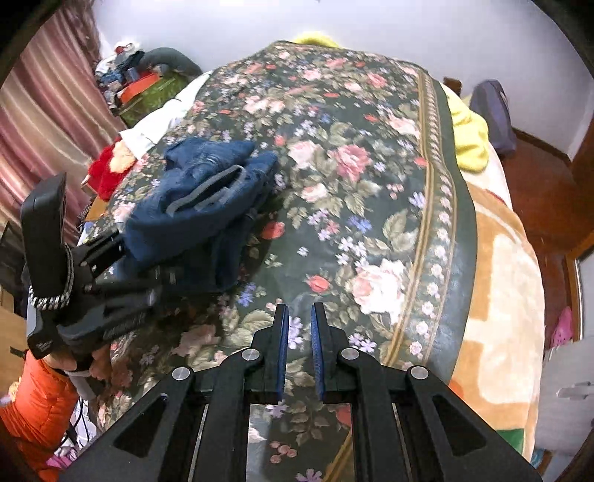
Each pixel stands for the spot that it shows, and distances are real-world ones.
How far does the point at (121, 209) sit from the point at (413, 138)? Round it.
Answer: Around 23 inches
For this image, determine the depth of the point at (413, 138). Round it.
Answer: Around 11 inches
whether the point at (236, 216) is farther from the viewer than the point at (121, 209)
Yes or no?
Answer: No
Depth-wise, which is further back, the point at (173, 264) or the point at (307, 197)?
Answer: The point at (307, 197)
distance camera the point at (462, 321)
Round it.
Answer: Around 6 inches
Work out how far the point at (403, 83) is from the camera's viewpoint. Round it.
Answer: Around 14 inches
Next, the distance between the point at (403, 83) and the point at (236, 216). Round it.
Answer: Around 18 inches
